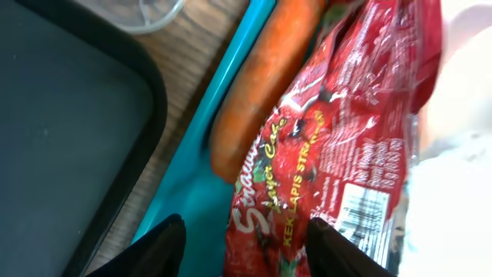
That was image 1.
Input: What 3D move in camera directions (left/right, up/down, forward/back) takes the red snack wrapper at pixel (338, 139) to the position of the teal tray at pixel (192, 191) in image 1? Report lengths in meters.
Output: 0.066 m to the left; 0.027 m down; 0.023 m forward
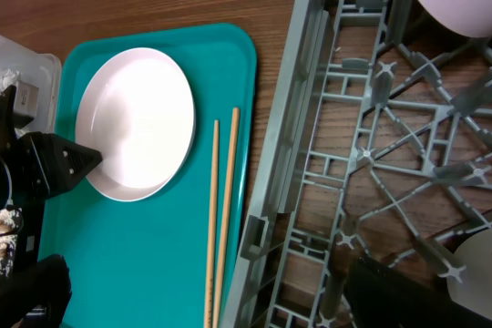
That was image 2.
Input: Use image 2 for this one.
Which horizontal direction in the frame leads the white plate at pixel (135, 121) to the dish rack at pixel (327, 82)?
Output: right
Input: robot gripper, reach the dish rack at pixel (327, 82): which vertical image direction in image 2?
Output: up
